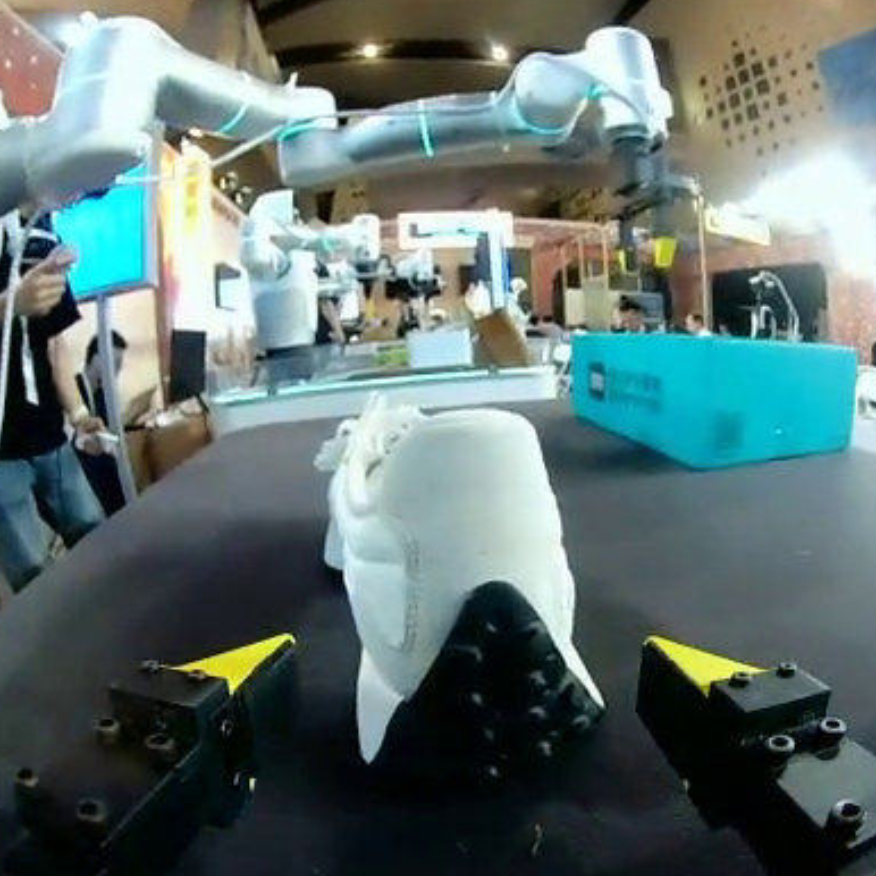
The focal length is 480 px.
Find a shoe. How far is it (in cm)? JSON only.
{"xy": [475, 686], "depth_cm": 12.4}
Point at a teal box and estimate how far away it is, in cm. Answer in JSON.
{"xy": [718, 402], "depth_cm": 45.1}
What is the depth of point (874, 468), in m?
0.43
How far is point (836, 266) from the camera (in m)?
4.00
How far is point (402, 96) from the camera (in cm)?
508.0
